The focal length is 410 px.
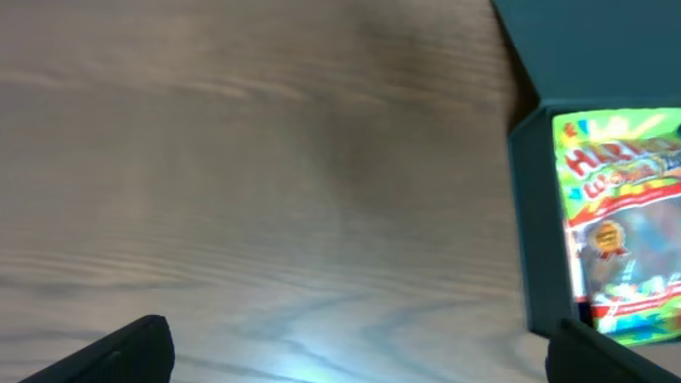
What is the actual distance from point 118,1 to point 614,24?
48.7cm

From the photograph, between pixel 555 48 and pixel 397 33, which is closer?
pixel 555 48

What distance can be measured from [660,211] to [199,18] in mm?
444

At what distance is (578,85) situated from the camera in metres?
0.313

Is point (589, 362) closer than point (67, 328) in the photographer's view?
Yes

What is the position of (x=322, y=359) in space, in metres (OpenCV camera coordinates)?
(-0.015, 0.147, 0.357)

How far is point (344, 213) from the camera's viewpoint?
379mm

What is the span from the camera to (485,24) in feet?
1.338

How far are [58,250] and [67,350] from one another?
0.091m

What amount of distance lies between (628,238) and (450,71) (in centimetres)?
21.6

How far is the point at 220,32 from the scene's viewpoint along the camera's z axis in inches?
16.48

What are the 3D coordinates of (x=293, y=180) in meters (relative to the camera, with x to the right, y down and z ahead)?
(-0.043, -0.010, 0.387)

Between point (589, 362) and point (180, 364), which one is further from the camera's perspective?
point (180, 364)

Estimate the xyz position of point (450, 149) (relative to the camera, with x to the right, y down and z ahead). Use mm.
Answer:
(105, -40, 386)

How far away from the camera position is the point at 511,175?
0.378 meters

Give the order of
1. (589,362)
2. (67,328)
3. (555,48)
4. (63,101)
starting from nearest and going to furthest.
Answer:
(589,362) → (555,48) → (67,328) → (63,101)

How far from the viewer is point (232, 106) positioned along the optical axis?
403 millimetres

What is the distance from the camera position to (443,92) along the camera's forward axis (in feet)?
1.301

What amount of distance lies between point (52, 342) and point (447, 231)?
0.368 meters

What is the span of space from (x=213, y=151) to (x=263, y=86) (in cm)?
8.1

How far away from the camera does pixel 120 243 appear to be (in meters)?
0.383

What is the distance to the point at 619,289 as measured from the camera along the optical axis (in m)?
0.281

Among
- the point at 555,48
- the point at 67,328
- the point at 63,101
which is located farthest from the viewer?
the point at 63,101
